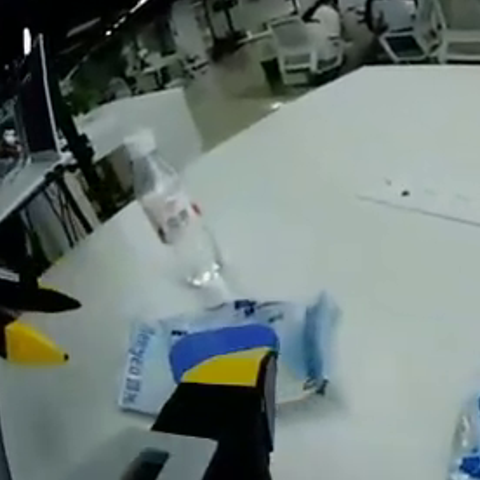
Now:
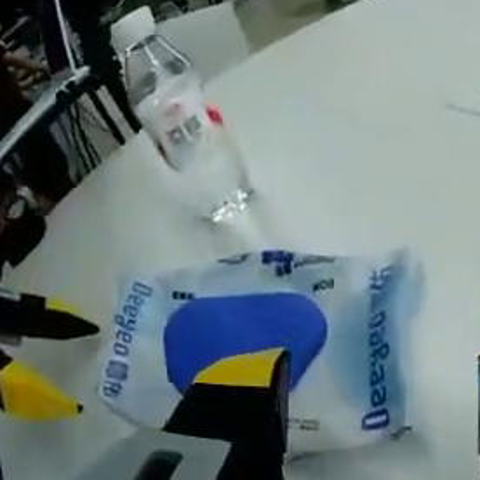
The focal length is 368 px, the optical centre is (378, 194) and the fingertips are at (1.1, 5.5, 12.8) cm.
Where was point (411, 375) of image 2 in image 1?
[330, 371]
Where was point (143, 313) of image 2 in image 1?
[150, 346]
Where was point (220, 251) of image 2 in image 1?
[205, 302]
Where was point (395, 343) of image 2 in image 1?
[320, 352]
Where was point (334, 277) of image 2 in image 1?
[283, 313]
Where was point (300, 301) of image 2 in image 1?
[260, 329]
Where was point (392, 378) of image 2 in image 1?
[319, 372]
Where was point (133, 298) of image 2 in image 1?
[141, 336]
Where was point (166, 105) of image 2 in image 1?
[165, 201]
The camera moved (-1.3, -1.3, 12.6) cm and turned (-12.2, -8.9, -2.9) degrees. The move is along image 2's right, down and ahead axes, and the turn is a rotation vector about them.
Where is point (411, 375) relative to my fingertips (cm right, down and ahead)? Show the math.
In image 1: (330, 371)
Lens distortion: large, but it mostly cancels out here
Without the rotation = (330, 371) rotated by (12.2, 8.9, 2.9) degrees = (383, 280)
Disparity in y = 280 - 375 = -95 px
Pixels from centre = 280 - 194 = 86 px
Depth = (focal length * move down - pixels from centre * move ahead) / disparity = (368 * (-1.3) - 86 * 12.6) / (-95) = (-478.4 - 1083.6) / (-95) = -1562 / (-95) = 16.4 cm
Right of the camera ≈ 1.6 cm
Down from the camera ≈ 8.8 cm
From the fingertips = (right, down, depth) - fingertips = (1.6, 8.8, 16.4) - (1.1, 5.5, 12.8) = (0.5, 3.3, 3.6) cm
Is that point where the fingertips would close? no
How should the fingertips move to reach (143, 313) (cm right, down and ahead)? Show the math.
In image 1: (150, 346)
Lens distortion: too large to triangulate
Estimated depth ≈ 20.7 cm
Right of the camera ≈ -16.3 cm
Down from the camera ≈ 8.3 cm
From the fingertips = (right, down, depth) - fingertips = (-16.3, 8.3, 20.7) - (1.1, 5.5, 12.8) = (-17.4, 2.8, 7.9) cm
Is that point where the fingertips would close? no
